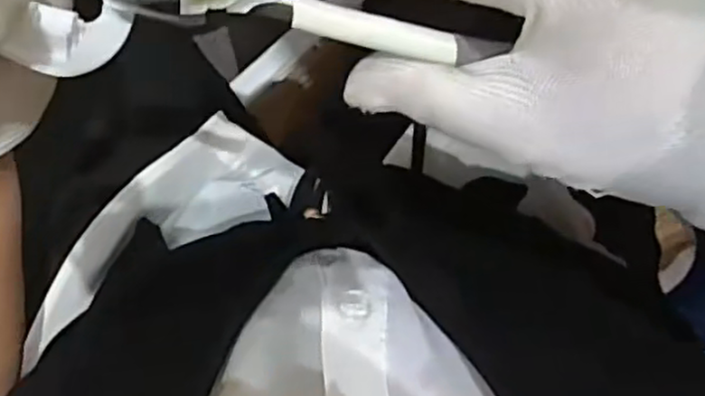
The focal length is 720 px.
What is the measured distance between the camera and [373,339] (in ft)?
0.831

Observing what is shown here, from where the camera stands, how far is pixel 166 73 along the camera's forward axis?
0.443m

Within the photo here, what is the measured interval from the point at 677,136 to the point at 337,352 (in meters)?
0.131

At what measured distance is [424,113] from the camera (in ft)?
0.703

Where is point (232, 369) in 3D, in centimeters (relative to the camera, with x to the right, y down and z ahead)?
(-4.2, 5.8, 25.0)

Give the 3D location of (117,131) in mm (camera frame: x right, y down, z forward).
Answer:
(-141, -40, 415)

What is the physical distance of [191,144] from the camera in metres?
0.436

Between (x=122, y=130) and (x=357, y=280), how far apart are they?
8.35 inches

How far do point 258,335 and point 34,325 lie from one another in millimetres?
214

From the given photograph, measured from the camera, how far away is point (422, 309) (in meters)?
0.268

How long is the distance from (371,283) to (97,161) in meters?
0.220

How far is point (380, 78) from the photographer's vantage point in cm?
21.8

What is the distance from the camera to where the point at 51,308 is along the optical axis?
40.7 cm

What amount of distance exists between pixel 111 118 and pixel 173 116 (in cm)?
4.5

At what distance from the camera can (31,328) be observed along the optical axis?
16.18 inches

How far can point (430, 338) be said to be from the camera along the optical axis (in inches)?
10.21

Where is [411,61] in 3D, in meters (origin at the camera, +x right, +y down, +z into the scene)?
(0.017, -0.041, 0.213)
